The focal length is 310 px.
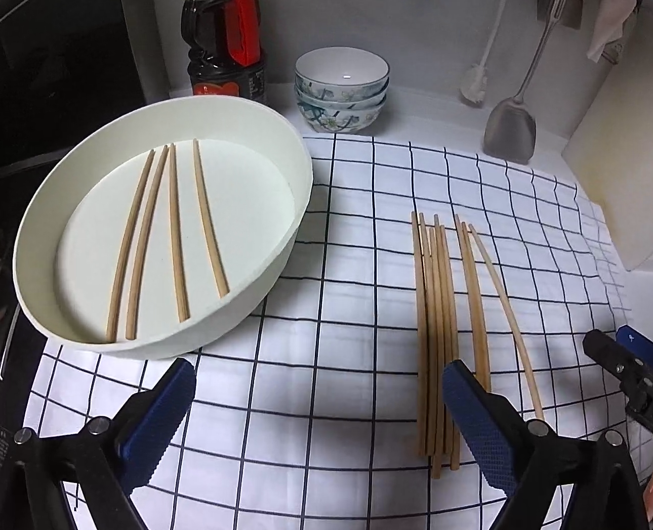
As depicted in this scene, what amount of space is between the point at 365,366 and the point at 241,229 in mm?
157

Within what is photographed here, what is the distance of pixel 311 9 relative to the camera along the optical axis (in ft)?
1.019

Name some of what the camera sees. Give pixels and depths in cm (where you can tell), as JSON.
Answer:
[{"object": "checked cloth", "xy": [329, 392], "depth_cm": 22.0}, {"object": "metal spatula", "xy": [512, 124], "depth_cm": 35.1}, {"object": "cutting board", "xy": [643, 149]}, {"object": "white round dish", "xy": [289, 240], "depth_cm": 19.5}, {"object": "dark sauce bottle", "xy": [228, 33], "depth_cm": 25.9}]

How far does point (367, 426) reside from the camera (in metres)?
0.208

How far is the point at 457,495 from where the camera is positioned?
177 mm

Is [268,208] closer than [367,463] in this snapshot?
No

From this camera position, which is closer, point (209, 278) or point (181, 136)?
point (209, 278)

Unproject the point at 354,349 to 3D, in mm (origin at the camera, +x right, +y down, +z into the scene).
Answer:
(23, 67, 240)

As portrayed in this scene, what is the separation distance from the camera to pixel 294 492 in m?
0.176

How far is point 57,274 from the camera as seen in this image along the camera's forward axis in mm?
223

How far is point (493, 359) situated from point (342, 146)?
0.932 feet

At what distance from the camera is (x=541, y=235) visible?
1.082ft

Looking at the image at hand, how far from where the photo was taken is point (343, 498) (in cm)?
17.5

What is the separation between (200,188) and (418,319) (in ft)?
0.787

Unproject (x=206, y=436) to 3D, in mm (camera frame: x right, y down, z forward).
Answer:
(-88, 126, 192)

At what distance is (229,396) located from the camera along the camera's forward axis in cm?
21.1

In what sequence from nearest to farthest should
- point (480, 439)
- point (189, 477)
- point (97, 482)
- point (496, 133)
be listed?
point (97, 482) → point (480, 439) → point (189, 477) → point (496, 133)

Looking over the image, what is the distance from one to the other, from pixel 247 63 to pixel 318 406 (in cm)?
35.4
